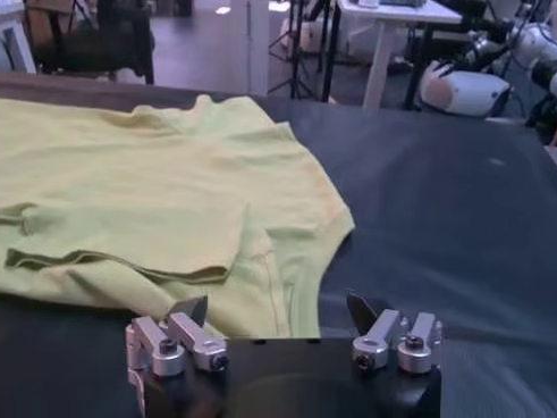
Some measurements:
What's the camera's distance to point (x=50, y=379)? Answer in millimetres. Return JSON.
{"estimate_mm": 213}
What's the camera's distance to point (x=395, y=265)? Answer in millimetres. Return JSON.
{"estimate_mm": 310}
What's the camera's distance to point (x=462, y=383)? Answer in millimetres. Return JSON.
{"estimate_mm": 233}
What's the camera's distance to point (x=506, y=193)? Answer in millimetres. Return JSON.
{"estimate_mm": 408}
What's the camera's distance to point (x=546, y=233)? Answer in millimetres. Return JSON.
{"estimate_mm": 359}
